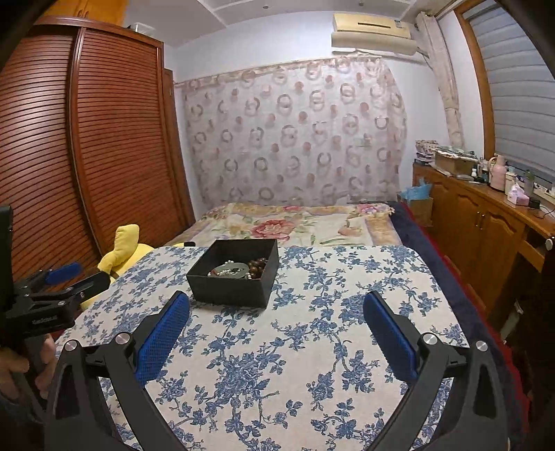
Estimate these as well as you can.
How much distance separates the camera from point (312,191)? I'd say 217.8 centimetres.
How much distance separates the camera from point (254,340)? I'd say 26.1 centimetres.
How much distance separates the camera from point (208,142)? I'd say 210.3 centimetres.
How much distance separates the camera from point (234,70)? I'd say 173.2 centimetres.
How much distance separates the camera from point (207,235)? I'd say 120.3 centimetres.
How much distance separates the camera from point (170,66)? I'd say 171.5 centimetres.
